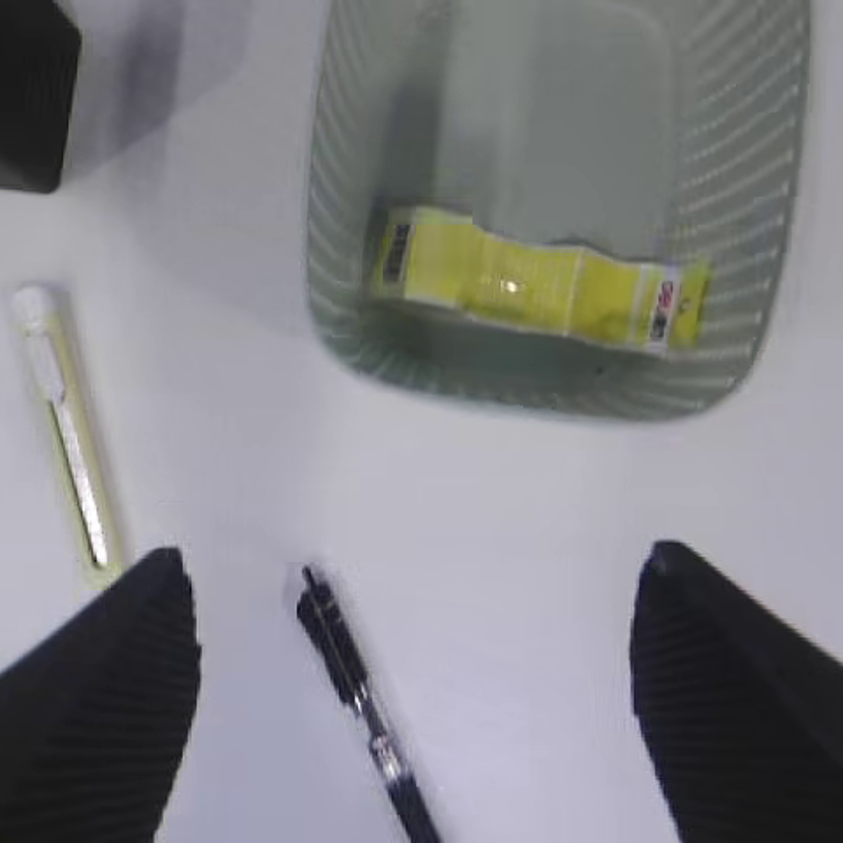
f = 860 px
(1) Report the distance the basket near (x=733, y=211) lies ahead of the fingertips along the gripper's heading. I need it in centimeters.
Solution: 25.8 cm
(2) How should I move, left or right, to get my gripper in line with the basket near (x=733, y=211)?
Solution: right
